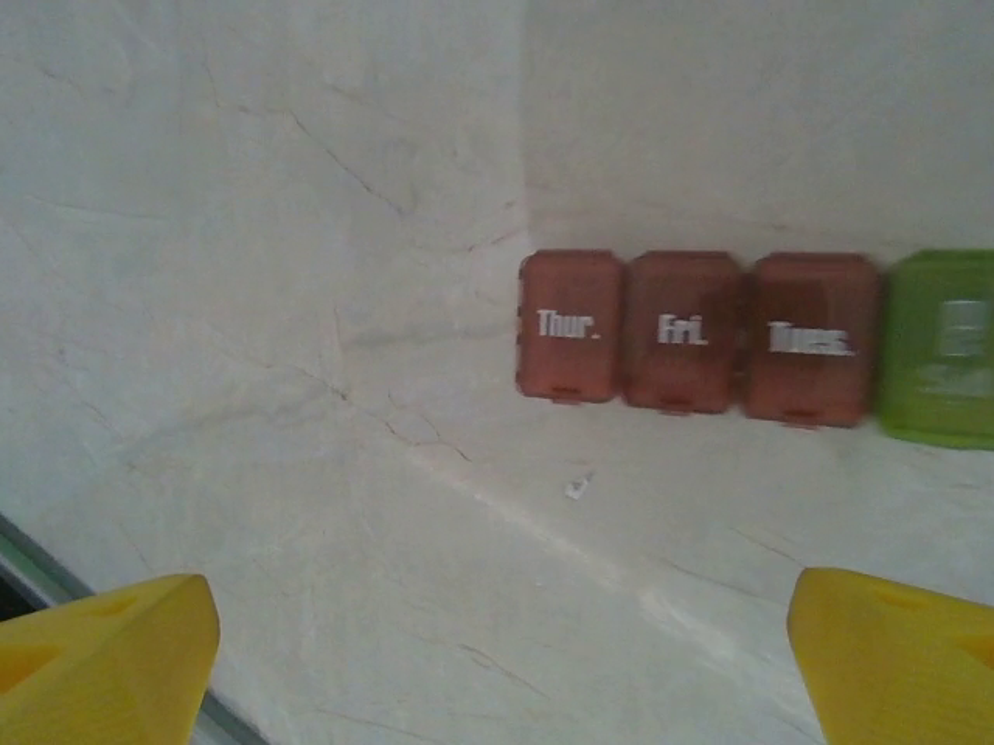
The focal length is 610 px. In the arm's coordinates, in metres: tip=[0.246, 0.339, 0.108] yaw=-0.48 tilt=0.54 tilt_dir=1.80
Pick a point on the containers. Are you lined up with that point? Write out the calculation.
Containers: pixel (715, 334)
Where the gripper would land: (616, 474)
Offset right in the image ≈ 0.028 m
Offset up in the image ≈ 0.041 m
Image right, in the arm's axes = (cos(yaw), sin(yaw)) = (cos(-0.48), sin(-0.48)) = (0.887, -0.462)
Image up, in the arm's axes = (-sin(yaw), cos(yaw)) = (0.462, 0.887)
Move = offset right × image right + offset up × image up = 0.028 × (0.887, -0.462) + 0.041 × (0.462, 0.887) = (0.044, 0.023) m
Target = tip + move = (0.246, 0.339) + (0.044, 0.023) = (0.290, 0.362) m
Length of the move = √(0.044² + 0.023²) = 0.050 m
Lined up (within 0.02 m)? 0.050 ≥ 0.02, so no
